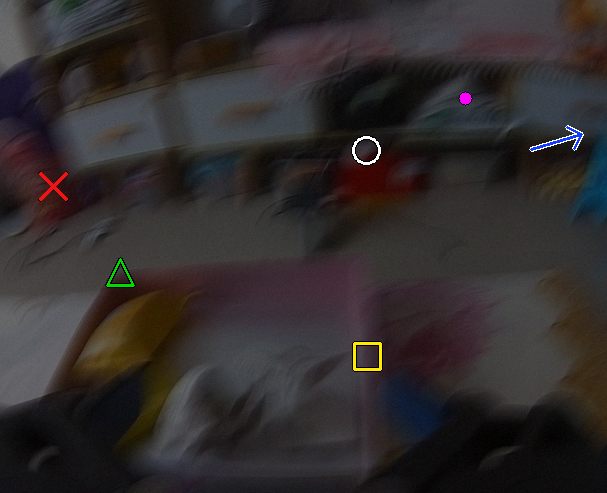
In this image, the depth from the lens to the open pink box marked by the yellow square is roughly 266 mm.
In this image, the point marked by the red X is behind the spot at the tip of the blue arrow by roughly 290 mm.
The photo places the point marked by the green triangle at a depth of 1001 mm.
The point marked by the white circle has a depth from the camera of 1061 mm.
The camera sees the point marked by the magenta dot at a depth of 964 mm.
